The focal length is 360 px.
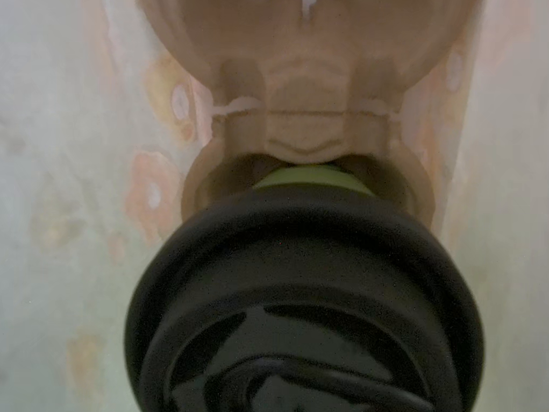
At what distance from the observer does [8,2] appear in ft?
0.482

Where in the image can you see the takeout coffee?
(304,351)

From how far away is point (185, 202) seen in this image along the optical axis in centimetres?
11.7

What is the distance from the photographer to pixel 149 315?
0.252ft

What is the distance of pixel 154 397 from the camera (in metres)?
0.072

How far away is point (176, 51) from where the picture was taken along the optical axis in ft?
0.341

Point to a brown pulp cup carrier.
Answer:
(309, 44)
